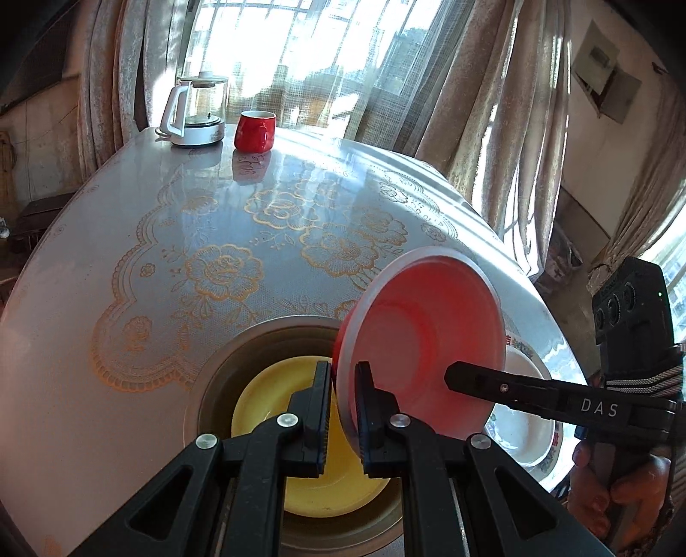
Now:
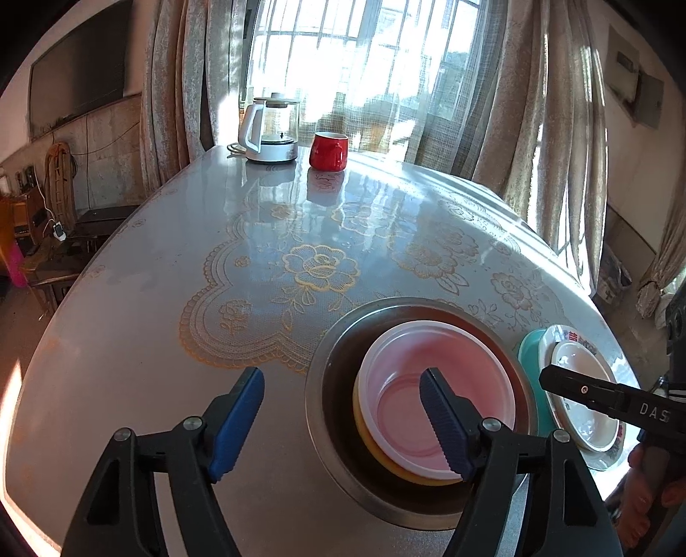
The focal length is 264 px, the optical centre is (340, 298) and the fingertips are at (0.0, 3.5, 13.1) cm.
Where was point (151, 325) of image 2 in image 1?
[68, 349]
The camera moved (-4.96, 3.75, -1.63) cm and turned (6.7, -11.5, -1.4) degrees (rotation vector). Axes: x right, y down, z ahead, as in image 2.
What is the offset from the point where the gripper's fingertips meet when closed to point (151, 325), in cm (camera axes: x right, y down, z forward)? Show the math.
In image 1: (68, 349)
Lens distortion: too large to triangulate
Depth by eye ≈ 21.0 cm
Right of the camera ≈ -18.7 cm
Down from the camera ≈ 2.6 cm
Offset = (right, down, depth) - fingertips = (-18.7, 2.6, 21.0) - (0.0, 3.5, 13.1) = (-18.7, -0.9, 7.9) cm
Between the fingers? no
